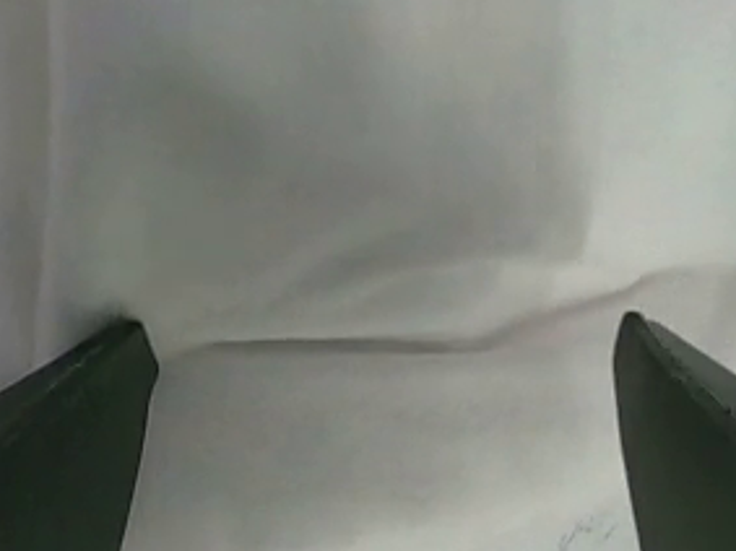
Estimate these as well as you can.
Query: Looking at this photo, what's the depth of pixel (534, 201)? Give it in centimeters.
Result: Its depth is about 19 cm.
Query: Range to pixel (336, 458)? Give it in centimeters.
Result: Close to 19 cm.
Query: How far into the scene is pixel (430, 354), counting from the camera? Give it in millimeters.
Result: Approximately 196 mm.
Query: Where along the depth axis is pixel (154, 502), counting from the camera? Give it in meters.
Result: The camera is 0.17 m from pixel (154, 502).
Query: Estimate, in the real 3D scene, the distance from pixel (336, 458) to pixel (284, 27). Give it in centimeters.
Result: That's roughly 8 cm.
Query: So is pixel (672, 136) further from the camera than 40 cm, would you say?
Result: no
